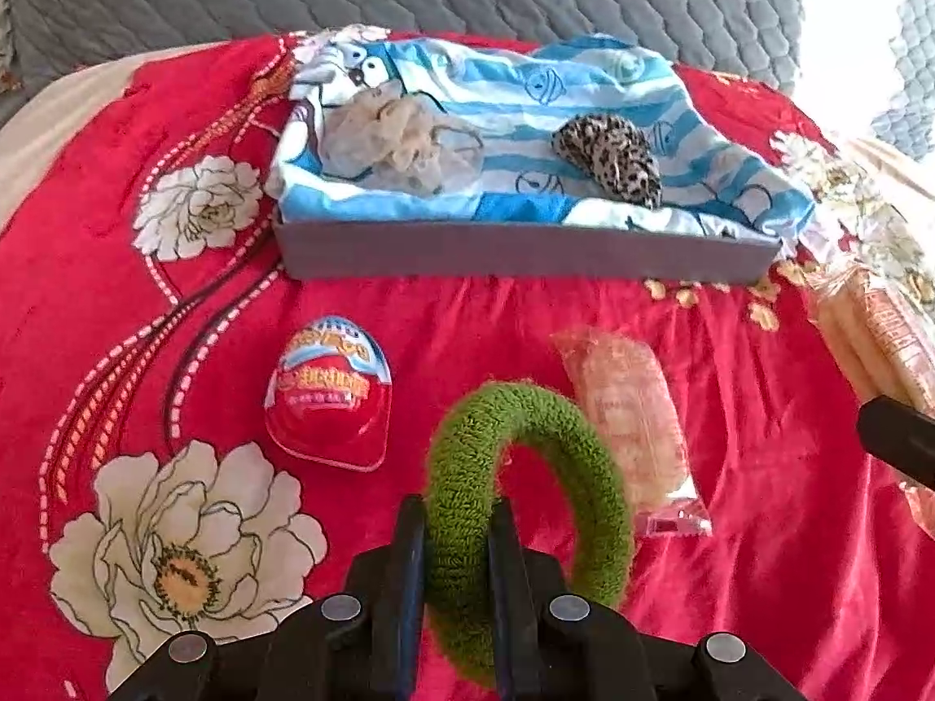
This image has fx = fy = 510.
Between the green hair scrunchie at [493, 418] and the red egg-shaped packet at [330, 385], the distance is 9.2 cm.
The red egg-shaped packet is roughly 5.0 cm across.
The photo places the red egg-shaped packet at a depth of 19.3 cm.
